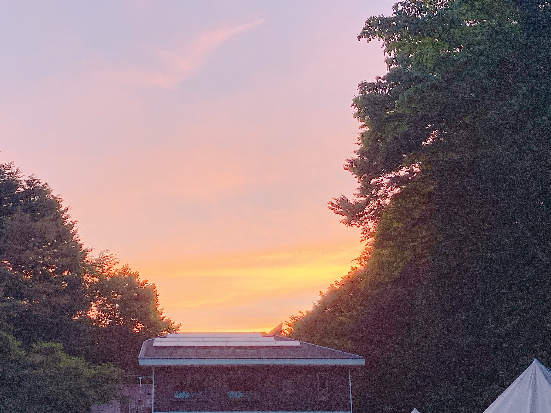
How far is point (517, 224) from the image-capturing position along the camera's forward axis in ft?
84.8

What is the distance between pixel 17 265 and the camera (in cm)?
3975

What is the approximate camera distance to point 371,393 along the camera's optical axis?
38.9 metres

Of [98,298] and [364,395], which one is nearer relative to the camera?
[364,395]

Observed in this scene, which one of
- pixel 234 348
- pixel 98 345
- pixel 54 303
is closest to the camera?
pixel 234 348

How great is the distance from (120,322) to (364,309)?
62.0ft

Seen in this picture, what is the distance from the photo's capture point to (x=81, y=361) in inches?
1309

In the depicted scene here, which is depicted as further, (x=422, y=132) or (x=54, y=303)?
(x=54, y=303)

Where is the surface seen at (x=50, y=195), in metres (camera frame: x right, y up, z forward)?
(-13.16, 0.63, 43.62)

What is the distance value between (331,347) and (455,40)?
725 inches

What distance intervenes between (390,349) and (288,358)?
315 inches

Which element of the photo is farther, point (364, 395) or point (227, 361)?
point (364, 395)

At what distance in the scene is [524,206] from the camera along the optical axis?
25.7 metres

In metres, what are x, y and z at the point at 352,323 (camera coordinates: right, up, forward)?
(3.80, -5.90, 38.76)

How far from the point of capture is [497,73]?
79.4 feet

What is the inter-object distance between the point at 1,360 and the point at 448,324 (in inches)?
785

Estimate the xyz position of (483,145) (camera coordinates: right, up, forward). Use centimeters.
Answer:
(657, 195, 2486)

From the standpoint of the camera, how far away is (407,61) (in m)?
27.9

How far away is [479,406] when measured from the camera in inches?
1247

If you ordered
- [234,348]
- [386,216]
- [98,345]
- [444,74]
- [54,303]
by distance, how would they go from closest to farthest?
[444,74] < [386,216] < [234,348] < [54,303] < [98,345]

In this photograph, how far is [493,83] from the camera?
23.9 metres

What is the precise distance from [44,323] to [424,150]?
80.8 feet

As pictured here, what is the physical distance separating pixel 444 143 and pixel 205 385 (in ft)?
45.9
